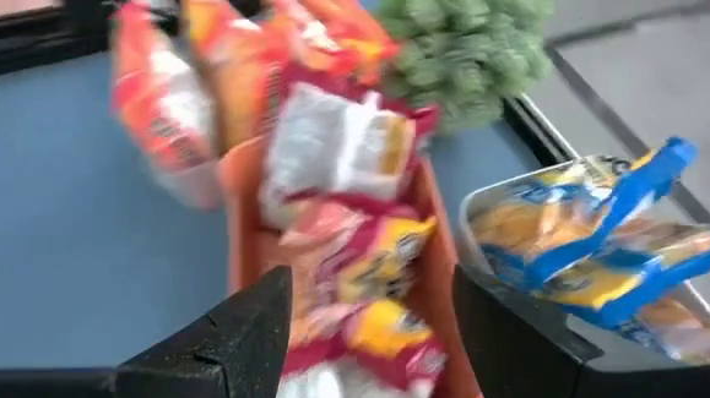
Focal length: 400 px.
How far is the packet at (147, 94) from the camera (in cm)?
27.8
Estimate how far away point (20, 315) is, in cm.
29.9
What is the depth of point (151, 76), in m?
0.267
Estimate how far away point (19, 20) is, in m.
0.438
